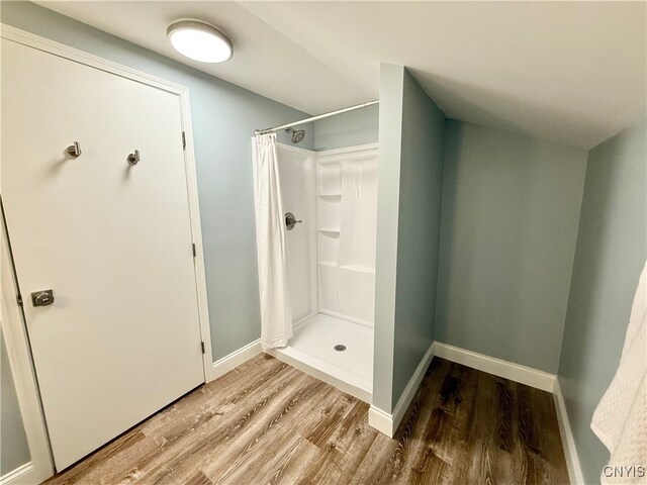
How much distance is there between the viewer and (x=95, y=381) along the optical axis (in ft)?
4.81

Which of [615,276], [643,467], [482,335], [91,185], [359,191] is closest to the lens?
[643,467]

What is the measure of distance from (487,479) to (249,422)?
4.55 ft

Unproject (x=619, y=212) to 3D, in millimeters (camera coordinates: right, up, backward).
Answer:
(1315, 133, -1150)

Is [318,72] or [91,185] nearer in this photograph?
[91,185]

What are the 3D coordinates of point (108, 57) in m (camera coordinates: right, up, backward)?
(-1.16, 1.00, -1.40)

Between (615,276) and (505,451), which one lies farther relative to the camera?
(505,451)

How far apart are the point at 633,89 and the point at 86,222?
94.3 inches

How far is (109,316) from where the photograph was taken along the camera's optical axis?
150cm

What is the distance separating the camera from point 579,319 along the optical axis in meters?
1.52

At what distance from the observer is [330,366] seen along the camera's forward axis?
2.14 m

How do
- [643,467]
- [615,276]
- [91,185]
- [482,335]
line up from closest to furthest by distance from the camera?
1. [643,467]
2. [615,276]
3. [91,185]
4. [482,335]

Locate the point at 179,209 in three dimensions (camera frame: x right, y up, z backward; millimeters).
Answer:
(-978, 223, -1756)

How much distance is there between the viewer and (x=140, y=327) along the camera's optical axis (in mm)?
1631

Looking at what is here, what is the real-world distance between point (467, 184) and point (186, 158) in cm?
213

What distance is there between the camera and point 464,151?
2.06m

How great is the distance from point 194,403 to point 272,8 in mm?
2397

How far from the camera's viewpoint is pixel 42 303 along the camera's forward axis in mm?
1263

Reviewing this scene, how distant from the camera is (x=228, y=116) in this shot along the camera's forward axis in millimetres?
2000

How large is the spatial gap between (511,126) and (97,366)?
296 cm

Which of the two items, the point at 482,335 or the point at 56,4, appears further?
the point at 482,335

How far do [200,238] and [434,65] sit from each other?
5.77 ft

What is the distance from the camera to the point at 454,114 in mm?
1926
